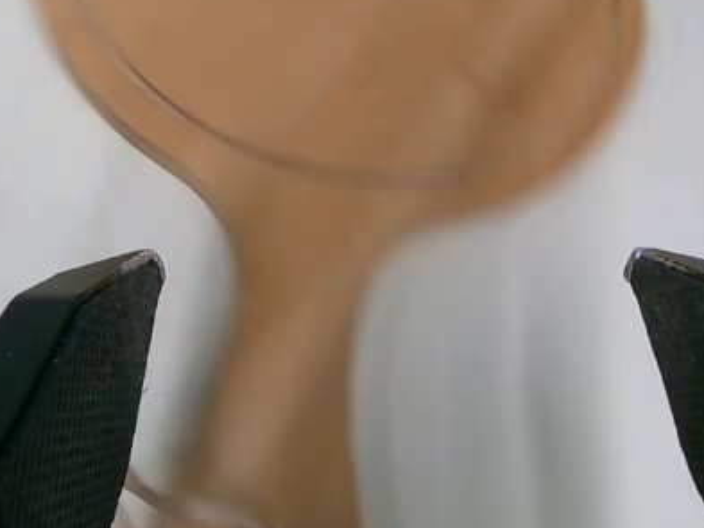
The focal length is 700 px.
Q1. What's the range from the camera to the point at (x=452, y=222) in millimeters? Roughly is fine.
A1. Maybe 198 mm.

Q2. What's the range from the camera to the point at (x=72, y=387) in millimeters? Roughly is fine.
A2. Maybe 71 mm.

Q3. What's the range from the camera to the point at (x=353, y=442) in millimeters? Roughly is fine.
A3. Maybe 170 mm.

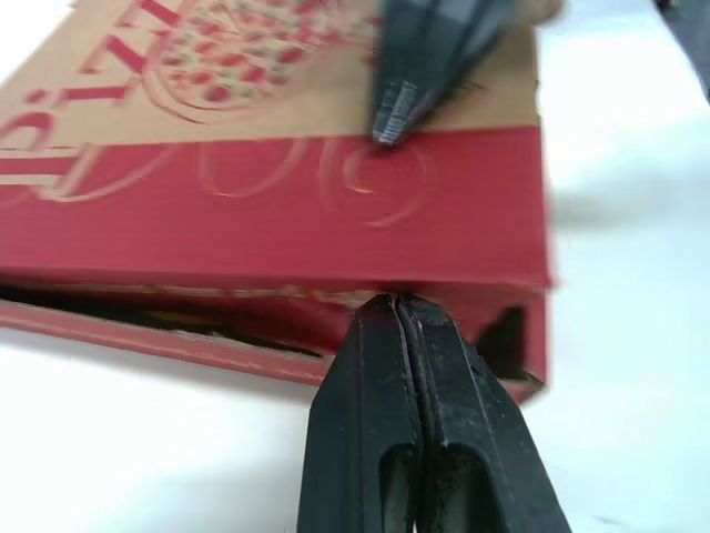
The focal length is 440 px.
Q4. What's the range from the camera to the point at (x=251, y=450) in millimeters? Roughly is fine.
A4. Maybe 147 mm.

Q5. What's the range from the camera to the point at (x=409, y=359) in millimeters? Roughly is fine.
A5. Maybe 74 mm.

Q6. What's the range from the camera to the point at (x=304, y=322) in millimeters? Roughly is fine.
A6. Maybe 117 mm.

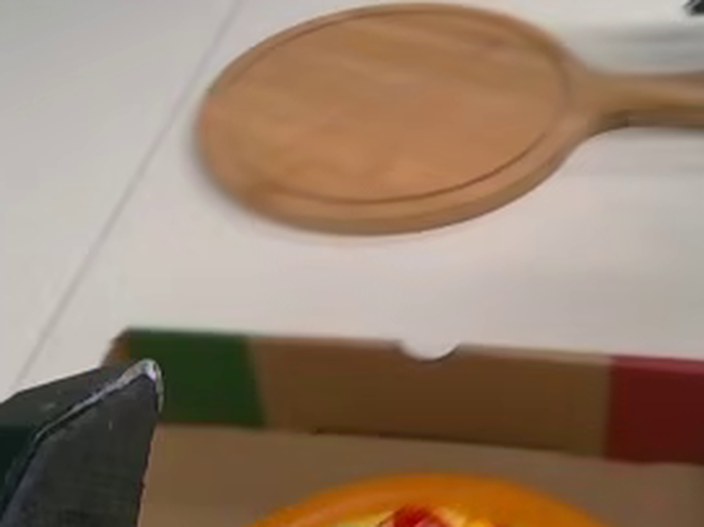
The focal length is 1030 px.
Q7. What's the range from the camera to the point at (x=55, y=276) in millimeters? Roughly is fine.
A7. Maybe 453 mm.

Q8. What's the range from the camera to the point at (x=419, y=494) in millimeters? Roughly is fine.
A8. Maybe 316 mm.

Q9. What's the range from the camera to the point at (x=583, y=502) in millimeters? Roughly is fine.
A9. Maybe 327 mm.

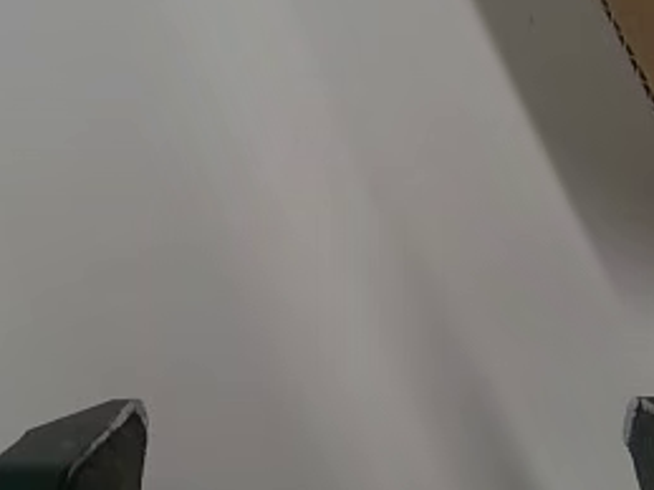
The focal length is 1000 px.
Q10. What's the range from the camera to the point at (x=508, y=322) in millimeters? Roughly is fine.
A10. Maybe 155 mm.

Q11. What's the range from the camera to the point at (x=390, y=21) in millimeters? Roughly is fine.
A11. Maybe 177 mm.

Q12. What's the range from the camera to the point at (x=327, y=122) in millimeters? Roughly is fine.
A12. Maybe 171 mm.

